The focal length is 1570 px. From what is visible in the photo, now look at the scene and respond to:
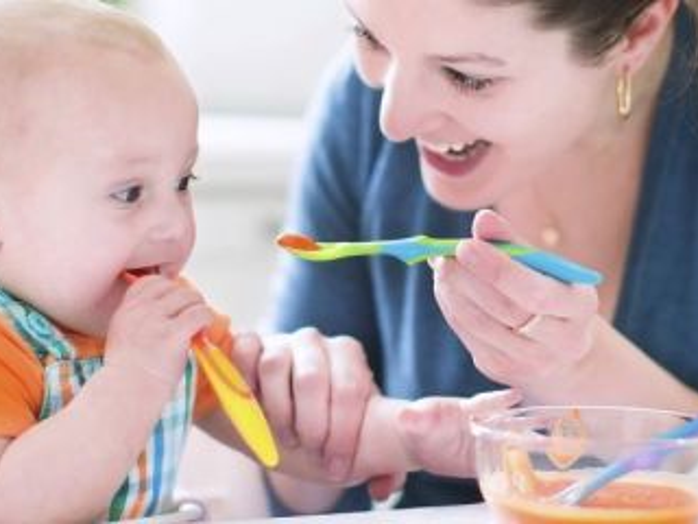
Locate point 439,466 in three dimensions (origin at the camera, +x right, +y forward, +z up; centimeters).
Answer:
(7, 127, -16)

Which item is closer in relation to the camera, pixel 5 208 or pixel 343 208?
pixel 5 208

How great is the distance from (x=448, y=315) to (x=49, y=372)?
0.29 metres

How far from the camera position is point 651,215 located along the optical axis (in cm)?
151

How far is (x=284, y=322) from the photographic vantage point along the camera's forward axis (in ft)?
5.35

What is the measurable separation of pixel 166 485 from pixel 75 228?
0.22 m

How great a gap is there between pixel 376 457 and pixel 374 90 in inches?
18.2

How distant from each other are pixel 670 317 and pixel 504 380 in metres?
0.34

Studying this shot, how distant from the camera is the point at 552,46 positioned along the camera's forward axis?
1.31 meters

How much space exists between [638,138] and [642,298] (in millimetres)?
162

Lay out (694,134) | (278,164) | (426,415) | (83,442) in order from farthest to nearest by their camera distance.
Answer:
(278,164)
(694,134)
(426,415)
(83,442)

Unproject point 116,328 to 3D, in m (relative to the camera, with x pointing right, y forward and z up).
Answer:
(-0.16, 1.07, -0.05)

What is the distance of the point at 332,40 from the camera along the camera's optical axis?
9.95ft

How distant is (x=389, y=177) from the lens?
1.59m

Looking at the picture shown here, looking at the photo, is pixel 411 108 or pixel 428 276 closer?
pixel 411 108

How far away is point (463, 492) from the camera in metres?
1.53

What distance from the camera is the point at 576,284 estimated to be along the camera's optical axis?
1107 millimetres

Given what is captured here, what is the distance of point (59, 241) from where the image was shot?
42.0 inches

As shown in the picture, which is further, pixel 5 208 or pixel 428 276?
pixel 428 276

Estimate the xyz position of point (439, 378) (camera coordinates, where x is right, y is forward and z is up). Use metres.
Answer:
(0.09, 1.60, -0.12)

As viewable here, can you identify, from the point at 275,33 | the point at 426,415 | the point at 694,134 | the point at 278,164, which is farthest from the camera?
the point at 275,33

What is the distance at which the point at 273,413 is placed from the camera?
1256 millimetres

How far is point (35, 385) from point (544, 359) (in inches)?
14.7
